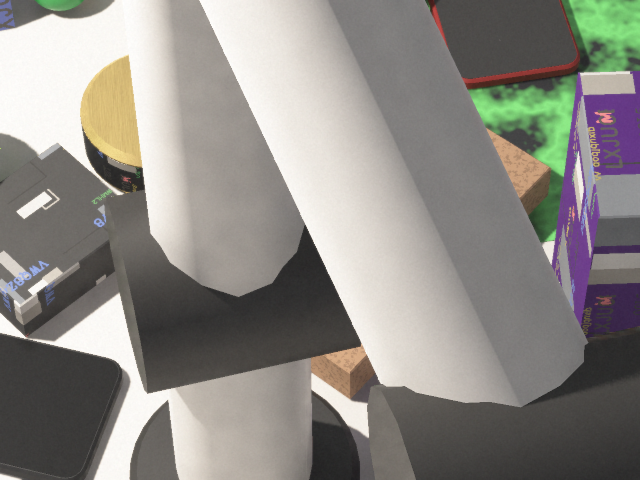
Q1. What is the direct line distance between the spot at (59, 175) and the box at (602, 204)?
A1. 34.0 centimeters

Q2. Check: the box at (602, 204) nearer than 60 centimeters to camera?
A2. Nope

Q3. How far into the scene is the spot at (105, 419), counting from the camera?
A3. 112.3 centimeters

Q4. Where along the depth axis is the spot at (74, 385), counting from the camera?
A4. 113.3 centimeters

